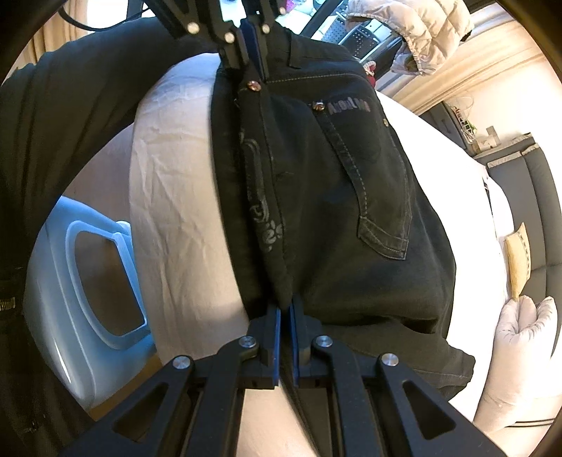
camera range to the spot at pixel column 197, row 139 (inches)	5.1
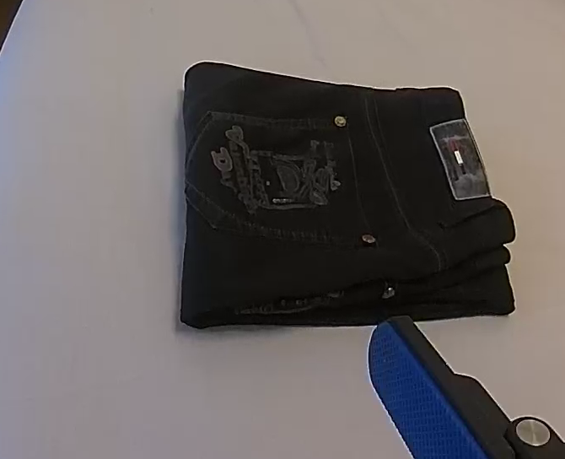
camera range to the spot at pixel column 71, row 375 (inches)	11.9
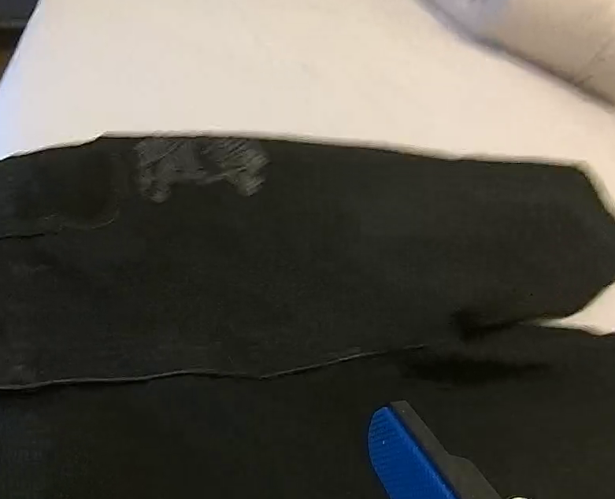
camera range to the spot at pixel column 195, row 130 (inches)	19.2
